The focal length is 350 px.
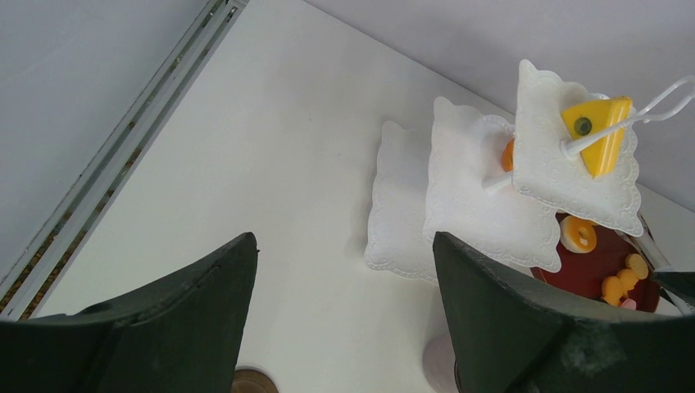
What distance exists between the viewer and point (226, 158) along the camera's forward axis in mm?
496

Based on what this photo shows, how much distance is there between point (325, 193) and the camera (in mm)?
525

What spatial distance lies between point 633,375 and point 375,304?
46.4cm

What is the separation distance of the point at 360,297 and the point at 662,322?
0.47 m

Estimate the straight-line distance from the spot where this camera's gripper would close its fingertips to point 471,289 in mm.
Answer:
60

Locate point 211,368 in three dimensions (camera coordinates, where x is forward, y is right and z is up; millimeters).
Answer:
(99, -39, -48)

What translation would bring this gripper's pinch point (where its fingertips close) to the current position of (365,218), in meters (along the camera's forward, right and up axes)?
(0.382, 0.027, -0.013)

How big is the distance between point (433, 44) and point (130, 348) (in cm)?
66.4

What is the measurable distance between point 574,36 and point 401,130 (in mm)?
294

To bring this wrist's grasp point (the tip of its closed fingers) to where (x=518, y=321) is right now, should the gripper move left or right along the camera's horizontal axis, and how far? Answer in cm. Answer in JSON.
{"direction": "right", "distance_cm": 3.8}

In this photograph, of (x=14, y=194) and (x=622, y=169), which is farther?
(x=14, y=194)

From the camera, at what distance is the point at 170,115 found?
1.613 feet

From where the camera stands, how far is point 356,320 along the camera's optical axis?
1.578ft

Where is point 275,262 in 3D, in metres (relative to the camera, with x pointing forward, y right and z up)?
(0.472, -0.099, -0.087)

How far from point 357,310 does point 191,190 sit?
0.28 m

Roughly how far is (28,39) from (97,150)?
0.19 metres

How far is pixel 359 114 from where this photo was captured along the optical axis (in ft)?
1.93

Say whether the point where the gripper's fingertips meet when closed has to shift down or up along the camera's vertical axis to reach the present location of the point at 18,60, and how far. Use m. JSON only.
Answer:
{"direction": "up", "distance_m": 0.142}

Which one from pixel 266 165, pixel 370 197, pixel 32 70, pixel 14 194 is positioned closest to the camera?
pixel 32 70

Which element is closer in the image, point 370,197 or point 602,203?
point 602,203

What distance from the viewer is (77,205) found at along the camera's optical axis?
0.45 m

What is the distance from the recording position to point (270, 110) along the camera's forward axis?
53.9 centimetres

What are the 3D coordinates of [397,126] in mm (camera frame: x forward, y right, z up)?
(596, 81, 121)

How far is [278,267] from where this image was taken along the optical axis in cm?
47.1

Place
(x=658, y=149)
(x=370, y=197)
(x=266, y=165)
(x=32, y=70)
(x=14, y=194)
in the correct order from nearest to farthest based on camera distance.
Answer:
(x=32, y=70) < (x=14, y=194) < (x=266, y=165) < (x=370, y=197) < (x=658, y=149)

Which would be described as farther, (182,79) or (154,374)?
(182,79)

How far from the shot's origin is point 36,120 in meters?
0.36
